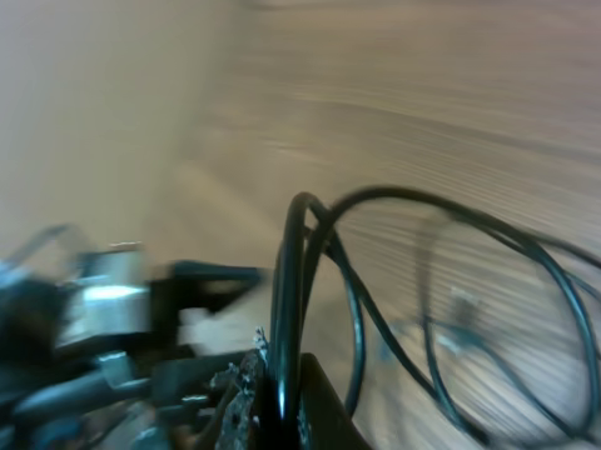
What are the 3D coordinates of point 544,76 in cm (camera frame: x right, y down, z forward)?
(24.5, -14.9, 40.9)

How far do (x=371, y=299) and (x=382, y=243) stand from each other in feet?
0.221

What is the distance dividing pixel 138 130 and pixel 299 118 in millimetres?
405

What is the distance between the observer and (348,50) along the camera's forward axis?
64.9 cm

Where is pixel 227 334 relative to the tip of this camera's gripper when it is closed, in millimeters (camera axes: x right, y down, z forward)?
(-111, 135, 533)

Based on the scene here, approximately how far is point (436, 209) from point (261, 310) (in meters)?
0.288

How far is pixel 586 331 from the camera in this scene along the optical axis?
0.320 m

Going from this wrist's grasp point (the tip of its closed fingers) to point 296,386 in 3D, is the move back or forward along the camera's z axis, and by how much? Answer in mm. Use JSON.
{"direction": "back", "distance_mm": 19}

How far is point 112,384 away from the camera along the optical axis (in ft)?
0.905

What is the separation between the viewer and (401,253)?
46.1 cm

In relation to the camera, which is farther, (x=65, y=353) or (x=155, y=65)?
(x=155, y=65)

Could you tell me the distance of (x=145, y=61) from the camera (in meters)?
0.835

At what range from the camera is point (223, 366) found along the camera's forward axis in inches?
10.48

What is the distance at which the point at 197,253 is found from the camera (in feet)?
2.563

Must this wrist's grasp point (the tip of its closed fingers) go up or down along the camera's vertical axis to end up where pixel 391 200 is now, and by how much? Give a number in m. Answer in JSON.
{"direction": "up", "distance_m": 0.064}

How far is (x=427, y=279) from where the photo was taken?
1.403 feet

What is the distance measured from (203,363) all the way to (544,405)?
0.880 ft

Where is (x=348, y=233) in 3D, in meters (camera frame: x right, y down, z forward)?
(0.062, 0.010, 0.526)

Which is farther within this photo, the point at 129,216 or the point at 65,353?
the point at 129,216

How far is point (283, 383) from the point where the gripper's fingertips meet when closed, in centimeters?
1.9

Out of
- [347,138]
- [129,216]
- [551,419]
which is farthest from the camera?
[129,216]

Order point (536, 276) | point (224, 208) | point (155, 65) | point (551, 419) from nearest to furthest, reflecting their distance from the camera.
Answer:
point (551, 419), point (536, 276), point (224, 208), point (155, 65)

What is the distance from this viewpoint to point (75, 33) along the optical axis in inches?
29.45

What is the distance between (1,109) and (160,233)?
1.252 ft

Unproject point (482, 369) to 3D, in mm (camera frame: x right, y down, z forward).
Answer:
(162, 129, 364)

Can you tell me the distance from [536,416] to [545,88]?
30.5cm

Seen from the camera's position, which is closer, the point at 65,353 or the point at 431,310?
the point at 65,353
